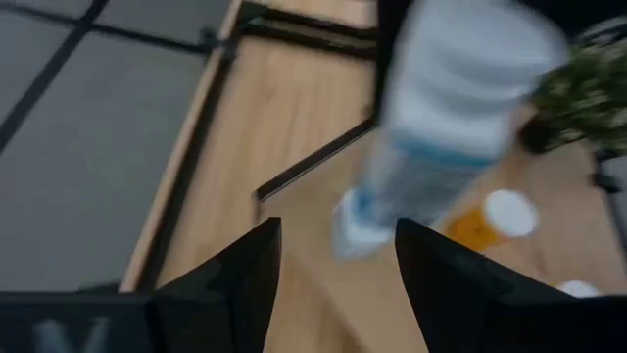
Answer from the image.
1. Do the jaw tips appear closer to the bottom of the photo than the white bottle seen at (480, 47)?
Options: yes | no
yes
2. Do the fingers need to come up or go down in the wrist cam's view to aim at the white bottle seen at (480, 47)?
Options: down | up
up
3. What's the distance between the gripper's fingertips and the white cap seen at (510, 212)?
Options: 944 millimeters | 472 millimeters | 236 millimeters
236 millimeters
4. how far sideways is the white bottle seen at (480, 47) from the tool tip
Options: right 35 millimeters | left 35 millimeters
right 35 millimeters
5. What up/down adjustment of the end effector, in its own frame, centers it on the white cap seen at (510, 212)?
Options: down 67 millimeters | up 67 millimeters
down 67 millimeters
